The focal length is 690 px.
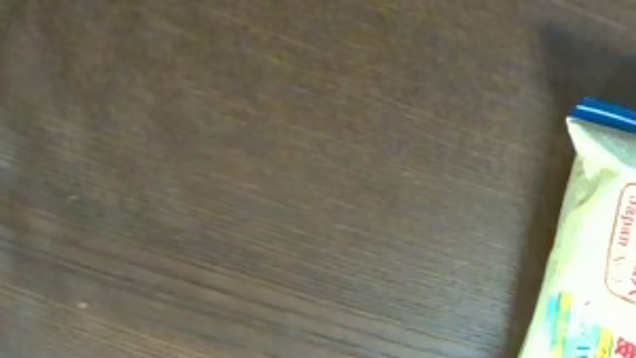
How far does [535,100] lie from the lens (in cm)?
25.1

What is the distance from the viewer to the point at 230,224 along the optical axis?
268 mm

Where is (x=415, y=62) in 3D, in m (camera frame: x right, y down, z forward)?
(0.036, -0.043, 0.251)

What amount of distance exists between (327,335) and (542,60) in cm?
13.5

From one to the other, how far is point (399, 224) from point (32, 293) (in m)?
0.15

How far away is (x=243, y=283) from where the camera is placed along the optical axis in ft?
0.90

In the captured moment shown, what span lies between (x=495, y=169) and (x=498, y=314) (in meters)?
0.06

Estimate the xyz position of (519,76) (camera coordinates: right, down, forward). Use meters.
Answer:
(0.074, -0.037, 0.250)

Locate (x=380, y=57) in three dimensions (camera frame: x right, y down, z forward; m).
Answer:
(0.023, -0.044, 0.251)

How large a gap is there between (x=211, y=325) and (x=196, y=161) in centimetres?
6.8

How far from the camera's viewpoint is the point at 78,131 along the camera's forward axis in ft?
0.86

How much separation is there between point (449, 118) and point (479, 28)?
1.35 inches

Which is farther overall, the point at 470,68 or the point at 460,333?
the point at 460,333

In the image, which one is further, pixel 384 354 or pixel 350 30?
pixel 384 354

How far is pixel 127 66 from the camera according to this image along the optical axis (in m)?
0.26

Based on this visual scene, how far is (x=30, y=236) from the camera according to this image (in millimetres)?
274

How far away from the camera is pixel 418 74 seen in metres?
0.25

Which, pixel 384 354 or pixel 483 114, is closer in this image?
pixel 483 114

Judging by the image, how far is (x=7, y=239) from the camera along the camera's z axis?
275 millimetres

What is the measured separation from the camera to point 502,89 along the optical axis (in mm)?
251

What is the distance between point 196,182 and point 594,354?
15.7cm
